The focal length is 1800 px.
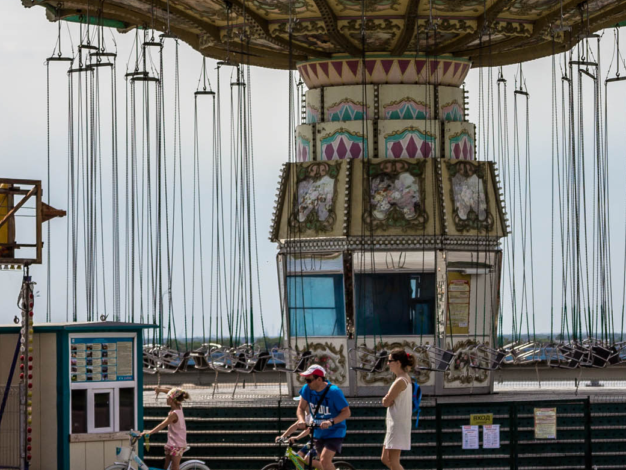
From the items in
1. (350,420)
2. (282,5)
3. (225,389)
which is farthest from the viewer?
(225,389)

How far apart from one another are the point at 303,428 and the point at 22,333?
3.28 m

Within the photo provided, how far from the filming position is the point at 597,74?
2771cm

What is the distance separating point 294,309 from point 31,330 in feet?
30.2

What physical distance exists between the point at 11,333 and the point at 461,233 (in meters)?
9.59

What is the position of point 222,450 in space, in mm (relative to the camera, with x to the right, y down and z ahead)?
(-1173, 2808, 23864)

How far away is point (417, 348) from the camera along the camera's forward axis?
27.8m

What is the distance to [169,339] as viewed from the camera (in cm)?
2842

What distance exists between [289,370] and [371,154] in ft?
11.8

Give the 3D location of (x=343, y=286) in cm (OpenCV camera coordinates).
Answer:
(47, 79, 2809)

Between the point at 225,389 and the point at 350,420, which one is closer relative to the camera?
the point at 350,420

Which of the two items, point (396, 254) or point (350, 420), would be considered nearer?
point (350, 420)

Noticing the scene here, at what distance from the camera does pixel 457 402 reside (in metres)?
24.5

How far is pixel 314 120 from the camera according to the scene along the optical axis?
29147mm

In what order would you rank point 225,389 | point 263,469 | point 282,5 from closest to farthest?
point 263,469
point 282,5
point 225,389

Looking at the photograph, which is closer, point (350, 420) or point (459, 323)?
point (350, 420)

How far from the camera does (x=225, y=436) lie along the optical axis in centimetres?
2393

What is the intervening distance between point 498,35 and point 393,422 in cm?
1216

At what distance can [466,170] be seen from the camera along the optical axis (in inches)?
1117

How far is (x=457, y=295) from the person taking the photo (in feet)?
92.2

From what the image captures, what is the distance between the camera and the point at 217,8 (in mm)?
28858

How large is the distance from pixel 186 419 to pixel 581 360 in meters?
5.66

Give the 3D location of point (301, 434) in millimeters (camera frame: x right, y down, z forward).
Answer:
(-117, 2105, 19295)
